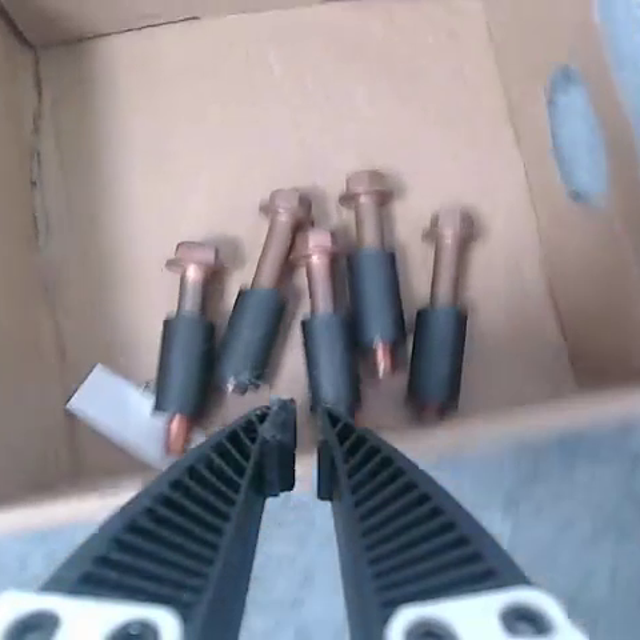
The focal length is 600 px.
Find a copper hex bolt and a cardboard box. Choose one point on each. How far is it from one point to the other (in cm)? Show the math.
Copper hex bolt: at (314, 252), depth ≈ 21.6 cm
Cardboard box: at (95, 139), depth ≈ 23.6 cm
Difference across the image ≈ 9.8 cm
Depth difference = 23.6 - 21.6 = 2.0 cm
Straight-line distance = √(difference across the image² + depth difference²) = √(9.8² + 2.0²) = 10.0 cm
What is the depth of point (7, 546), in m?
0.207
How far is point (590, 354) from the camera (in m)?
0.213
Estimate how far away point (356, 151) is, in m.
0.240
